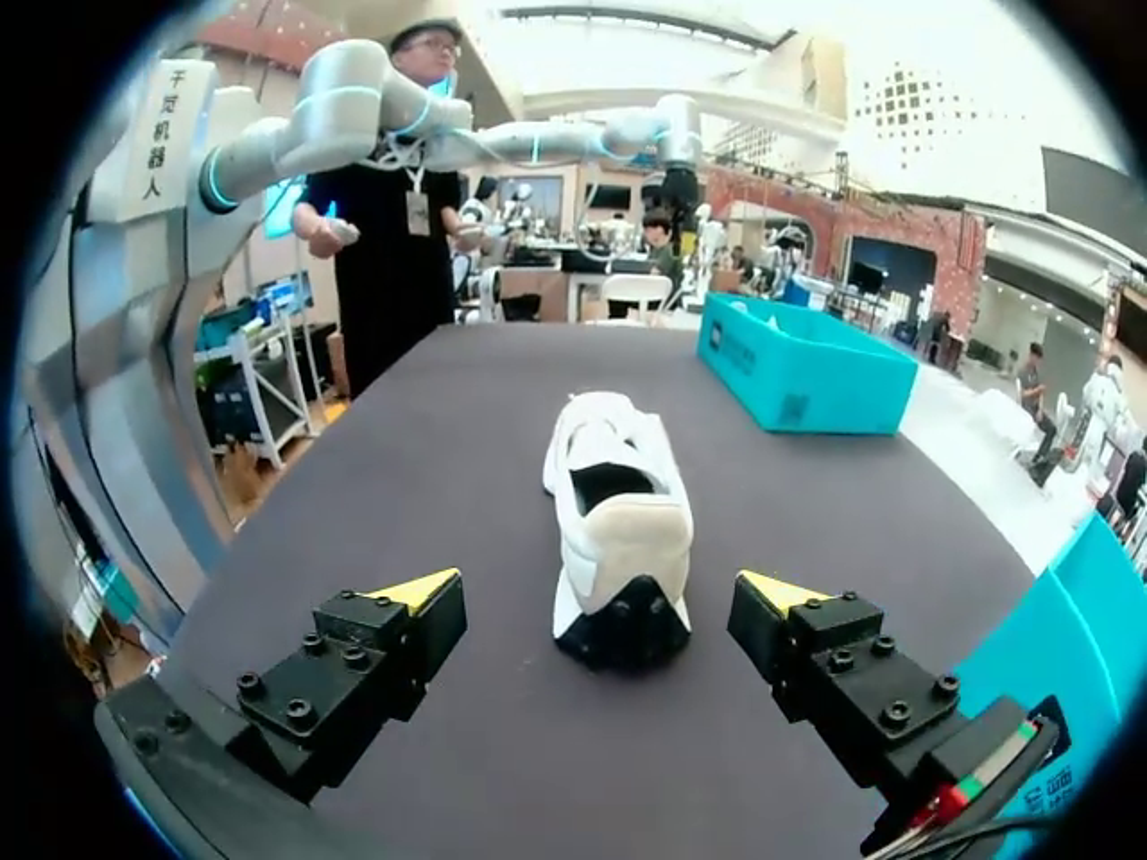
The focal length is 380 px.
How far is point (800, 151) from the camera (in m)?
4.093
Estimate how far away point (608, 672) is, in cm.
21.2
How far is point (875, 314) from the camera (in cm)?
479.1
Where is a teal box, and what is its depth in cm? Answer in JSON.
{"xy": [807, 371], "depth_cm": 46.0}
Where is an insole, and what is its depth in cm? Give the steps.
Pixel: (599, 482)
Edges: (577, 494), (642, 473)
Size in the image = √((642 − 577)² + (494 − 473)²) = 68 px
Actual size ≈ 4.2 cm
Distance from the camera = focal length × actual size ÷ size in the image = 380 × 4.2 ÷ 68 = 23.5 cm
